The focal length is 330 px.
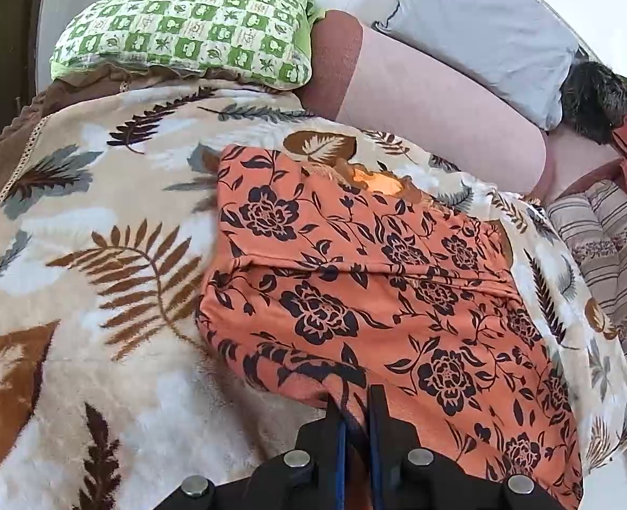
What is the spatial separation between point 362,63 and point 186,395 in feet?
2.206

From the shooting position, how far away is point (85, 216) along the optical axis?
11.25 inches

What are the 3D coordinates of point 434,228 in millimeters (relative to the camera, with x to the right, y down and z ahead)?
(177, -43, 462)

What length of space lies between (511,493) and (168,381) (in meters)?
0.219

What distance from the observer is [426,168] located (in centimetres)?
63.7

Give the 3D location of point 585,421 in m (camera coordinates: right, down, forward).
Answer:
(0.414, 0.238, 0.320)

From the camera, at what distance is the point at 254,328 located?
26.1 cm

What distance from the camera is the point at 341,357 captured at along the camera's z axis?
0.273m

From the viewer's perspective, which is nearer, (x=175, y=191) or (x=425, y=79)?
(x=175, y=191)

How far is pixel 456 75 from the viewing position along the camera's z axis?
68.0cm

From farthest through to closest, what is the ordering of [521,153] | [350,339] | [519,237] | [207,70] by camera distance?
1. [521,153]
2. [519,237]
3. [207,70]
4. [350,339]

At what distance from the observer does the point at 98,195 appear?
310 millimetres

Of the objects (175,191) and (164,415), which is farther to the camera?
(175,191)

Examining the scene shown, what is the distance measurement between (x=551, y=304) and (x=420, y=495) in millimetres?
601

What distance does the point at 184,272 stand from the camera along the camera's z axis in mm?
281

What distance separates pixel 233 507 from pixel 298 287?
0.257m

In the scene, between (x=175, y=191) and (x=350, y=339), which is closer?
(x=350, y=339)

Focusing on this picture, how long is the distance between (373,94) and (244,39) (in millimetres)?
298

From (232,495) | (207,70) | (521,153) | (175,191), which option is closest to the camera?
(232,495)

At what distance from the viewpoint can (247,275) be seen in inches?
11.72

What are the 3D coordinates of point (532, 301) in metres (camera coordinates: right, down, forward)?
(0.381, 0.068, 0.475)

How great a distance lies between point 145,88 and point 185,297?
383 millimetres

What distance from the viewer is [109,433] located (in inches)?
6.86
